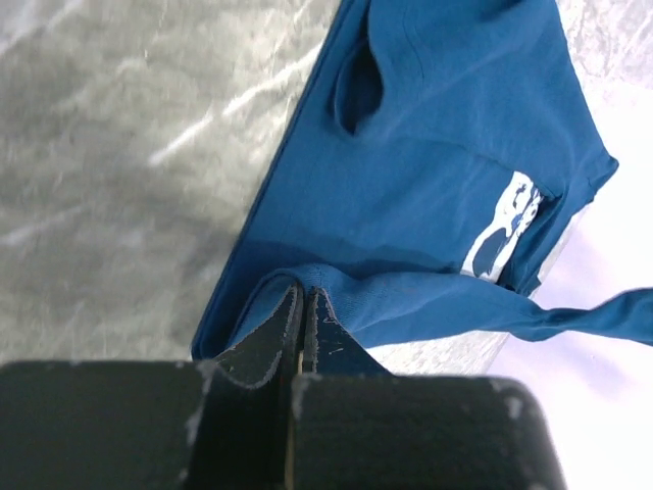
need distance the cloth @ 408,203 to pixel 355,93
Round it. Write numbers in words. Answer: Nine centimetres.
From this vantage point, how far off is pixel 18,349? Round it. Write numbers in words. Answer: Twelve centimetres.
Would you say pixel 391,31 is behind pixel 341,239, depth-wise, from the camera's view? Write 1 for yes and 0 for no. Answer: 0
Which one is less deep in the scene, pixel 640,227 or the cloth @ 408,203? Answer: The cloth @ 408,203.
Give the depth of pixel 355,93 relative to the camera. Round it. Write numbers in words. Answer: Fifteen centimetres.
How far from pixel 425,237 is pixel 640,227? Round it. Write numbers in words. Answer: Sixty-four centimetres.
